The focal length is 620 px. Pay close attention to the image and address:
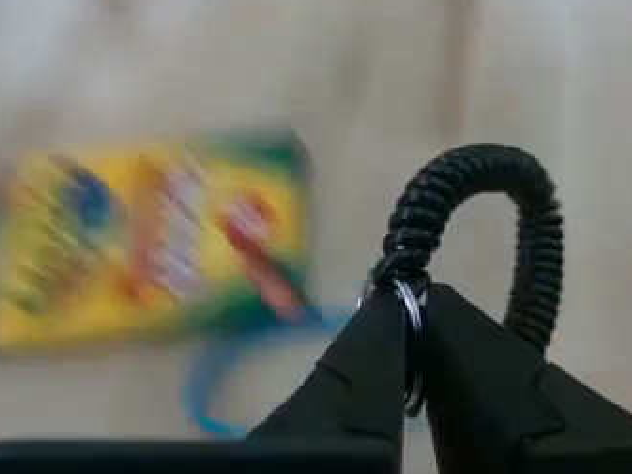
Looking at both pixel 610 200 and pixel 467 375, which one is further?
pixel 610 200

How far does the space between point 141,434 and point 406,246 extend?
0.11 metres

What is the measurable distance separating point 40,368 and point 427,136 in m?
0.15

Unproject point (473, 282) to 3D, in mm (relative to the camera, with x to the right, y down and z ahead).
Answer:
(50, 14, 194)

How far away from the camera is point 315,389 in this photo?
0.07 m

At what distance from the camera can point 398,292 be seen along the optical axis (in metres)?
0.10

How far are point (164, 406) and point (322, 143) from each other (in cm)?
10.7

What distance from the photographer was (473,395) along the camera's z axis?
72mm

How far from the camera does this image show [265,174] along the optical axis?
0.21 meters

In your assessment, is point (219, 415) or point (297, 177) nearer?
point (219, 415)

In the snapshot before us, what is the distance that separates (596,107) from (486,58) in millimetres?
49

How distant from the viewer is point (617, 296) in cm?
18.6

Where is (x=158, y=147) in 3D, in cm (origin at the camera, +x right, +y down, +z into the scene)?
(-5.6, -3.2, 22.5)

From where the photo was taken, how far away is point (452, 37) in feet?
0.84

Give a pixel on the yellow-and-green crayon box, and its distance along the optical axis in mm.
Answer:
[153, 240], 203 mm

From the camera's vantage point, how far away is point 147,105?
9.99 inches

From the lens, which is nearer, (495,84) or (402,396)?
(402,396)

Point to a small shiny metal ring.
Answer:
[410,309]

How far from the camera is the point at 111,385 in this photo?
0.19m
